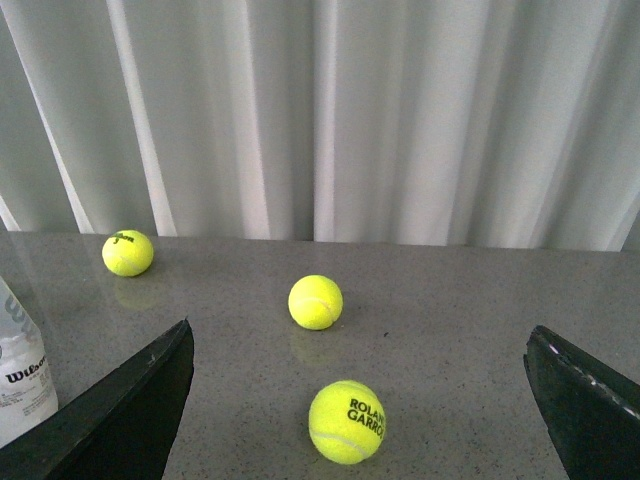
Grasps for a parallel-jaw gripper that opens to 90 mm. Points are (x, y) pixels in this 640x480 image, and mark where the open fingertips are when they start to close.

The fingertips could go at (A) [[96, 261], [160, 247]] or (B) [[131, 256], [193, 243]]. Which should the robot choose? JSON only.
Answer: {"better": "A", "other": "finger_hits_object"}

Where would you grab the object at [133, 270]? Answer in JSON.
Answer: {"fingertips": [[96, 262], [160, 247]]}

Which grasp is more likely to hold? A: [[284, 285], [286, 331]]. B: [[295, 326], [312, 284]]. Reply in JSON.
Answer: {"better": "B", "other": "slips"}

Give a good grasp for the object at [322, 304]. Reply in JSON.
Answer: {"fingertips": [[280, 307], [349, 302]]}

